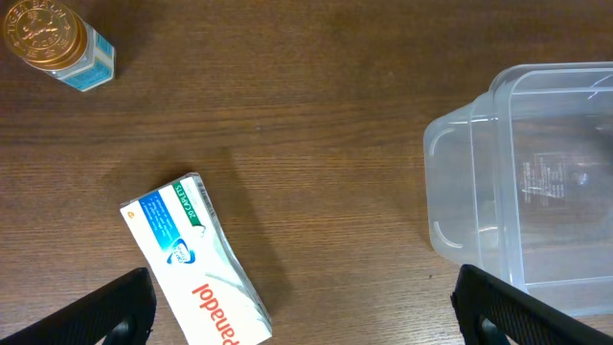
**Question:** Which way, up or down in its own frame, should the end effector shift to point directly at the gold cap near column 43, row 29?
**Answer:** Up.

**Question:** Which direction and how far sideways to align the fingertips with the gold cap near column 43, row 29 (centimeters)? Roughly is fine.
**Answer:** Left: 15 centimeters.

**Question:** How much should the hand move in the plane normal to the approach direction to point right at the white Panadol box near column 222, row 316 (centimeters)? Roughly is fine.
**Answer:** Left: 5 centimeters, then down: 10 centimeters.

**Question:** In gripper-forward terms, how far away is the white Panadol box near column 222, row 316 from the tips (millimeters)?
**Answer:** 66 millimeters.

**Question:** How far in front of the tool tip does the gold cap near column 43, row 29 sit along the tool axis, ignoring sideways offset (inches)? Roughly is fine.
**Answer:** 5 inches.

